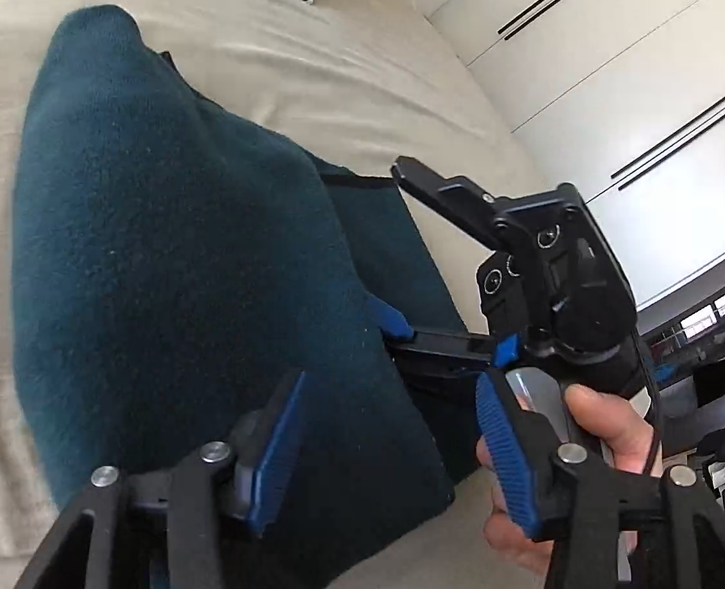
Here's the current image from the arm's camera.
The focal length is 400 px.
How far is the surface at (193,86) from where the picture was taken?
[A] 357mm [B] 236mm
B

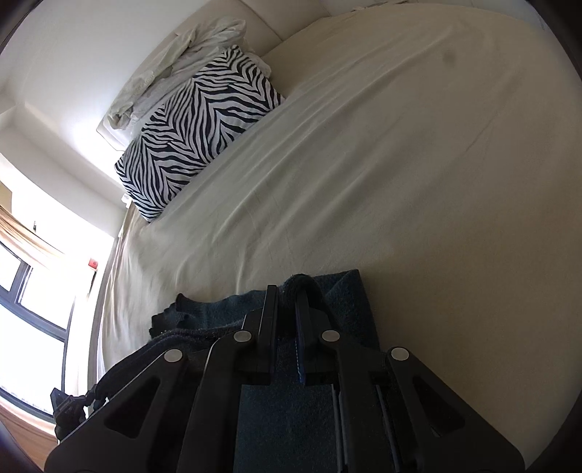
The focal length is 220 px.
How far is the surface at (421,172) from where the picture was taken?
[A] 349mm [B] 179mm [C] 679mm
B

